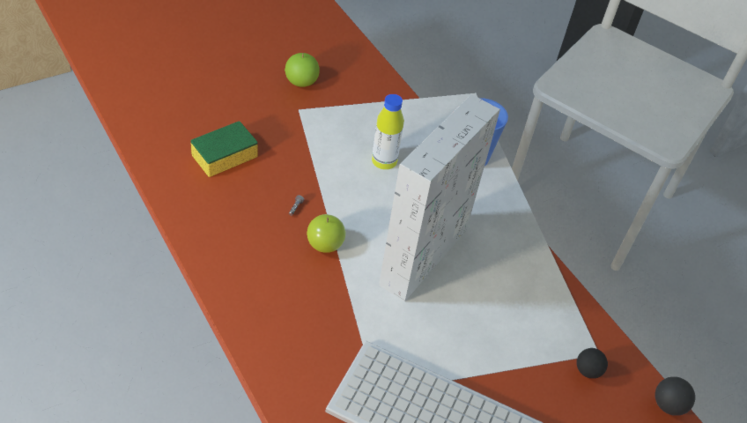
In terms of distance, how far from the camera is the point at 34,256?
2.334 metres

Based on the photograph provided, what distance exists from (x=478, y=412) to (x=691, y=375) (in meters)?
1.276

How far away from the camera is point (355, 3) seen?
323.2cm

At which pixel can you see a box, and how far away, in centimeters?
(436, 196), 120.9 centimeters

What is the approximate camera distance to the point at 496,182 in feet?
5.105

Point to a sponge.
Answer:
(224, 148)

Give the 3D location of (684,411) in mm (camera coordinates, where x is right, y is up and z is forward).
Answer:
(453, -292, 1245)

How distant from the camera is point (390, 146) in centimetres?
150.7

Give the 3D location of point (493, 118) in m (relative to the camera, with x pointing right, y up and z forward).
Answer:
(0.177, 0.137, 1.256)

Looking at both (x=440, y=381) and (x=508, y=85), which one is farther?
(x=508, y=85)

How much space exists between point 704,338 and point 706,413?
23.7 centimetres

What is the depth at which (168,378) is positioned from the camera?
2131 mm

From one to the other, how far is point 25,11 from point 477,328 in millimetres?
1915

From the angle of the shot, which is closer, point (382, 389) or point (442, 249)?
point (382, 389)

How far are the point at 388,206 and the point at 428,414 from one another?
40.9 centimetres

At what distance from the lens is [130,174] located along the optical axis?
1502 millimetres

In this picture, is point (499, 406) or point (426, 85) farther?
point (426, 85)

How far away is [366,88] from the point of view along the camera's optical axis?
169.4 cm

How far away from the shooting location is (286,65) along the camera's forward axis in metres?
1.649
